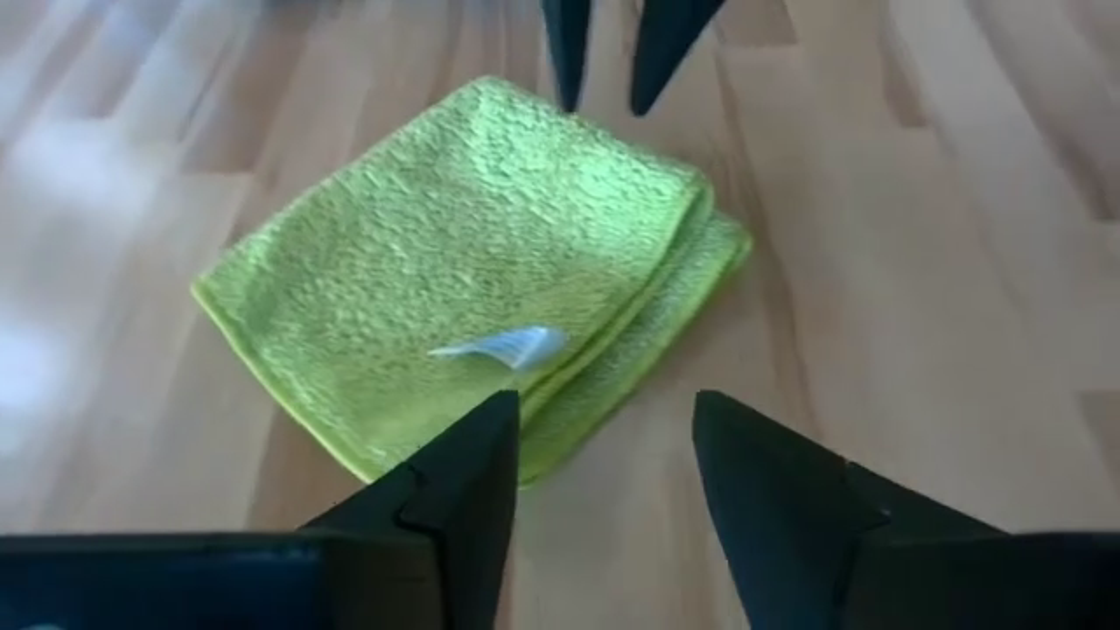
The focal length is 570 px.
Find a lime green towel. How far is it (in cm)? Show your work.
Position in the image: (503, 224)
Edge pixels: (306, 426), (646, 154)
Apparent size = √((646 − 306)² + (426 − 154)²) = 435 px
Physical size ≈ 16.4 cm
Depth = focal length × physical size ÷ apparent size = 570 × 16.4 ÷ 435 = 21.5 cm
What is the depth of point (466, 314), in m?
0.207
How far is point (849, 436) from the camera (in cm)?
18.0
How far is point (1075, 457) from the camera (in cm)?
17.2
